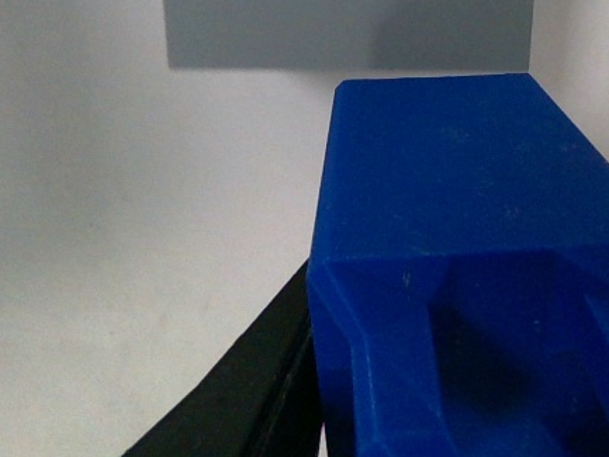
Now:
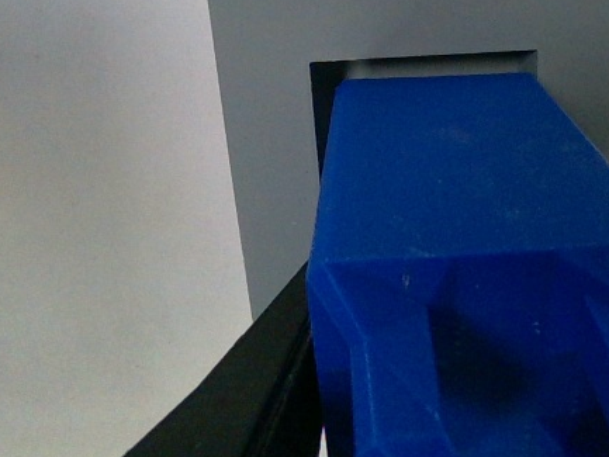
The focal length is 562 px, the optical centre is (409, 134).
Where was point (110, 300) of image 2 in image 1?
[58, 151]
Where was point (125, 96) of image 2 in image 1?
out of view
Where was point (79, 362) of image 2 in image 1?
[28, 217]
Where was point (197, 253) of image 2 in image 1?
[145, 105]
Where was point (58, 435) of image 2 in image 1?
[8, 295]
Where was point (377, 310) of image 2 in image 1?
on the gripper
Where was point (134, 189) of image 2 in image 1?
[80, 34]
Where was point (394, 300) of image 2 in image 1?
on the gripper
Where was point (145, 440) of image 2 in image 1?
on the gripper
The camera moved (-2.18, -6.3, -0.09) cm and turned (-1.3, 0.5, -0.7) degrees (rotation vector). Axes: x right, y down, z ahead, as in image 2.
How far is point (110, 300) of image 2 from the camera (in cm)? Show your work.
Same point in image 1: (58, 151)
Lens distortion: small
With the camera's turn undone = (58, 151) rotated by (1.3, -0.5, 0.7) degrees = (51, 134)
Shift in y = 134 - 300 = -166 px
Pixels from centre = 134 - 134 = 0 px
Depth = (focal length × move down - pixels from centre × move ahead) / shift = (562 × (-6.3) - 0 × (-0.09)) / (-166) = (-3540.6 - 0) / (-166) = -3540.6 / (-166) = 21.3 cm
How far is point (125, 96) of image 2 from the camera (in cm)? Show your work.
Same point in image 1: out of view, so can't triangulate
Estimated depth ≈ 19.5 cm
